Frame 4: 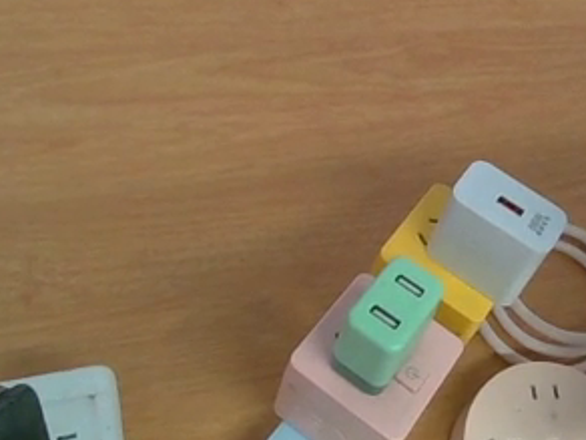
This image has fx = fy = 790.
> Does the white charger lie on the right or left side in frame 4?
right
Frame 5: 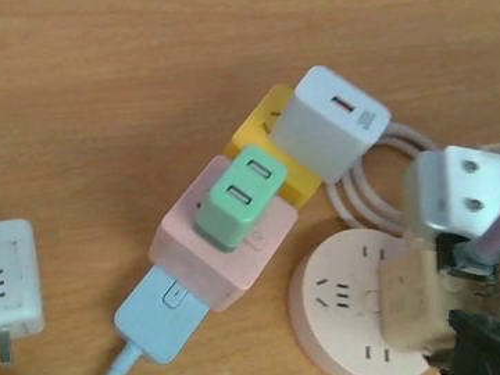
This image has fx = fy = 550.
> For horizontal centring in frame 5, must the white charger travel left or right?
left
